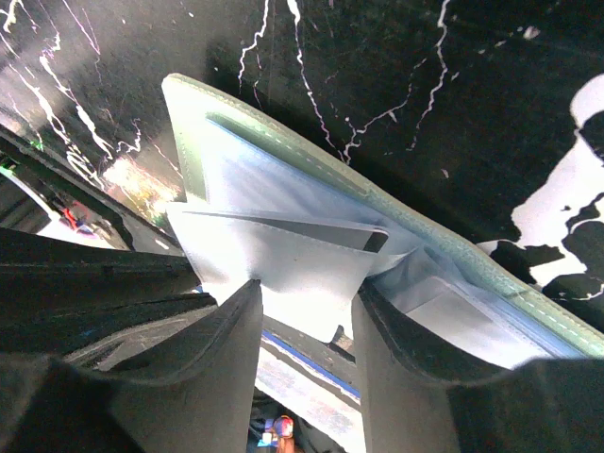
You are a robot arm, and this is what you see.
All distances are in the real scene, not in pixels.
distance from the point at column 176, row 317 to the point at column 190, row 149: 52 mm
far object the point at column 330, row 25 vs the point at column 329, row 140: the point at column 329, row 140
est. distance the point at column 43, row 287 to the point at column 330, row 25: 94 mm
